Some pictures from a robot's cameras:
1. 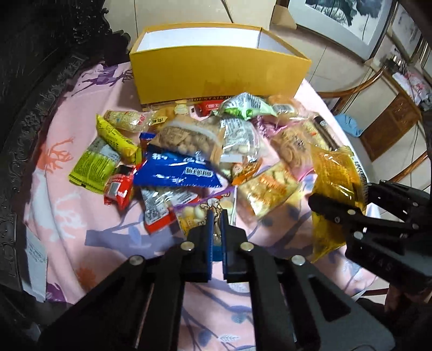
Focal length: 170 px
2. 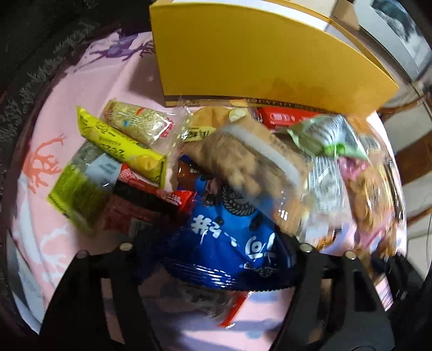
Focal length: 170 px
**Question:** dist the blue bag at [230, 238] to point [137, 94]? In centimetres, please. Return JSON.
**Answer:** {"estimate_cm": 20.2}

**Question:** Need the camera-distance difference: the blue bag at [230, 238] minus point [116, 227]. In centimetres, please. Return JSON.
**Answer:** {"estimate_cm": -2.5}

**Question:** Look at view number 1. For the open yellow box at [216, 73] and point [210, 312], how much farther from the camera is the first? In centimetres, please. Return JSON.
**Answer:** {"estimate_cm": 9.3}

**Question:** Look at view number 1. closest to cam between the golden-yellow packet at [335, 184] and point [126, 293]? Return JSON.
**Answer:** {"estimate": "point [126, 293]"}

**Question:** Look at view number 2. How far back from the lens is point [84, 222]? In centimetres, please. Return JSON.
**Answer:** {"estimate_cm": 11.5}

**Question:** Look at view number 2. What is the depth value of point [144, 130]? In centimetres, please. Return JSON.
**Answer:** {"estimate_cm": 13.2}

